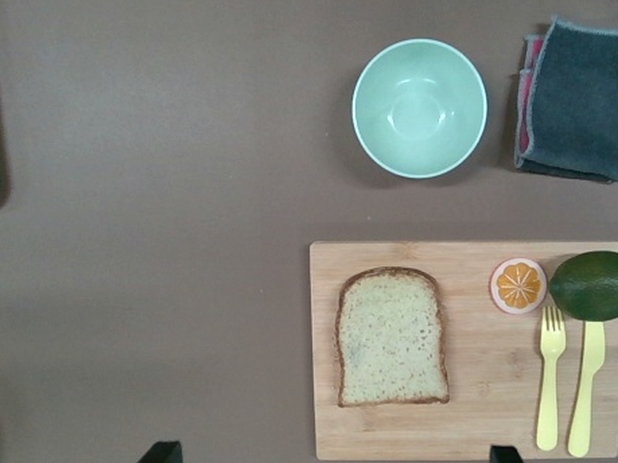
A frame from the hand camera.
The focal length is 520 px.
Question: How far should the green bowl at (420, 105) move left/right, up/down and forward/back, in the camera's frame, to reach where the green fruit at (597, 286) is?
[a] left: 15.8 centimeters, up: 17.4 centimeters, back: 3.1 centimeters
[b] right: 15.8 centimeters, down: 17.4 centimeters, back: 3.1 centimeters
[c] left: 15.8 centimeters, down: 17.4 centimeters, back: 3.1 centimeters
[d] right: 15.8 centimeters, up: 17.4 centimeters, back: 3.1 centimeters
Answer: b

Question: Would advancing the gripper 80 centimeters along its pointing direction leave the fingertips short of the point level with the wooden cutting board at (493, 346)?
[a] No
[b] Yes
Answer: a

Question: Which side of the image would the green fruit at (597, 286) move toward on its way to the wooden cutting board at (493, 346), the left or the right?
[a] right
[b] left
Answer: b

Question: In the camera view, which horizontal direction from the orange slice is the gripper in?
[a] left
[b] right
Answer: a

